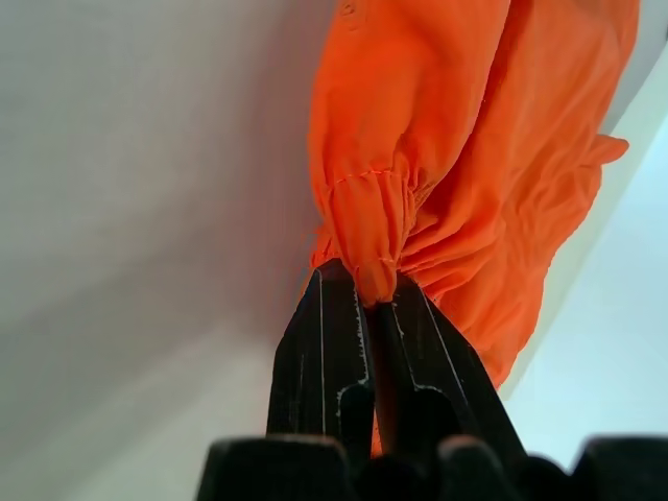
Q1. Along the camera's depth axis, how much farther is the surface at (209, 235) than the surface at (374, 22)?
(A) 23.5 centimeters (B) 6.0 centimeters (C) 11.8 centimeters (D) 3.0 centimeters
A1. (D)

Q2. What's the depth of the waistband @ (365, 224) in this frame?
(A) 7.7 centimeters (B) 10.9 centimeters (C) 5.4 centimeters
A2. (A)

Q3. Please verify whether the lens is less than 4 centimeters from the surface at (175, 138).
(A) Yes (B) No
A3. (B)

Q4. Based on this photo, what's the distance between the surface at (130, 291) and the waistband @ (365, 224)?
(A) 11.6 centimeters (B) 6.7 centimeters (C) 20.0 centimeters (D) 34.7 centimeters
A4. (B)

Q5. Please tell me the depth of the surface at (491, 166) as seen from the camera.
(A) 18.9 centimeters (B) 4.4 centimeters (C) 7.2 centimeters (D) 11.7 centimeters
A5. (D)

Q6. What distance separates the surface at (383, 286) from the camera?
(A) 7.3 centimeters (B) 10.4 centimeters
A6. (A)

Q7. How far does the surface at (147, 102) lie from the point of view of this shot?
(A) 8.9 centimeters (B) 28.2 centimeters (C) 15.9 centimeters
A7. (A)

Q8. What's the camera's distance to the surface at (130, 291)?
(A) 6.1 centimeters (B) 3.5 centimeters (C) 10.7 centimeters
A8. (C)

